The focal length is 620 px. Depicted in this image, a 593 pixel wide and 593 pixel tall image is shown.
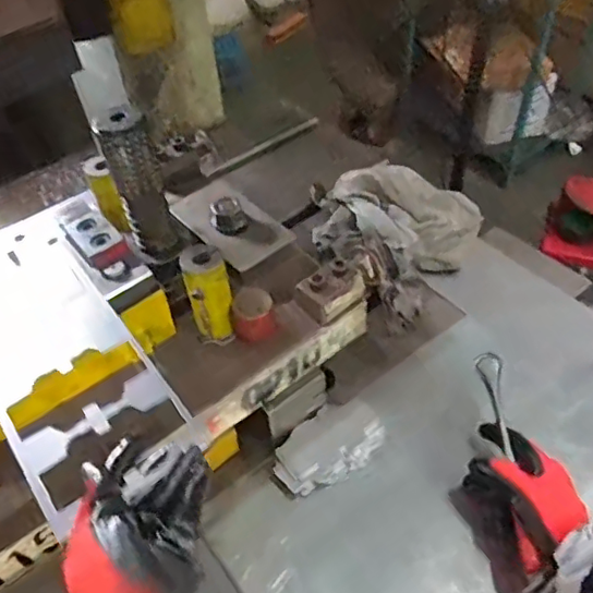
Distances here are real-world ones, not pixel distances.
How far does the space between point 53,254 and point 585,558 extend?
1.769 ft

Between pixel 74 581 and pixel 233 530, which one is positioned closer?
pixel 74 581

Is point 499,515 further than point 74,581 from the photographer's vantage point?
Yes

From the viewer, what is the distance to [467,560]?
0.594 m

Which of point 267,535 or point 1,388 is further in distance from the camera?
point 267,535

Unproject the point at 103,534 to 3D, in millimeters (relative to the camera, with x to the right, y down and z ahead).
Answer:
(-119, 146, 380)

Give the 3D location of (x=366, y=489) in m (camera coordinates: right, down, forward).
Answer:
(0.074, 0.203, 0.650)

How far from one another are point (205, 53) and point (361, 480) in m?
0.766

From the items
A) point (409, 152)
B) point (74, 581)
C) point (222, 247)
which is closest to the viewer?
point (74, 581)

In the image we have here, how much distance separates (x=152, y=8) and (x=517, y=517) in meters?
0.498

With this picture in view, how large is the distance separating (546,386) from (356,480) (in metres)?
0.255

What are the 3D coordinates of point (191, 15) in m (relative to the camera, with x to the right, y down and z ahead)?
(-0.171, -0.456, 1.005)

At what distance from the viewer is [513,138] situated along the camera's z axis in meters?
2.696

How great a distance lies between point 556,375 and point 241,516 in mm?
399

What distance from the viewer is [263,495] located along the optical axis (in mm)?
646

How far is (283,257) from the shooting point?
0.699 m

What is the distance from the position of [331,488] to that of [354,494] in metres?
0.024

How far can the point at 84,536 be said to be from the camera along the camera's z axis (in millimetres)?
389

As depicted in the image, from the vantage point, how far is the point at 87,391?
0.598 metres

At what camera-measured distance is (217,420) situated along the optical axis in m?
0.597

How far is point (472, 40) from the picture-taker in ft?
4.907

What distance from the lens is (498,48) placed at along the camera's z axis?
247.4cm

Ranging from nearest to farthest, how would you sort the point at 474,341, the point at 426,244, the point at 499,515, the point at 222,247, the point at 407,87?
the point at 499,515 → the point at 222,247 → the point at 474,341 → the point at 426,244 → the point at 407,87
